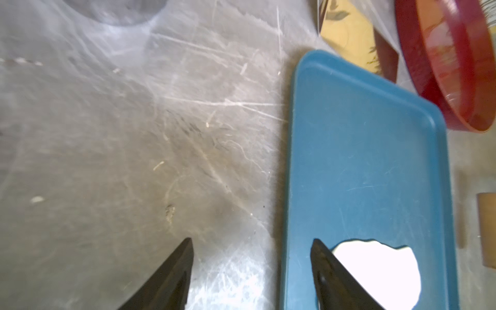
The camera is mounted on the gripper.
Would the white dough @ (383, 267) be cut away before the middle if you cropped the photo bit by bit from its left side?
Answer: no
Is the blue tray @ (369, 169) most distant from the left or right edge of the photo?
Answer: left
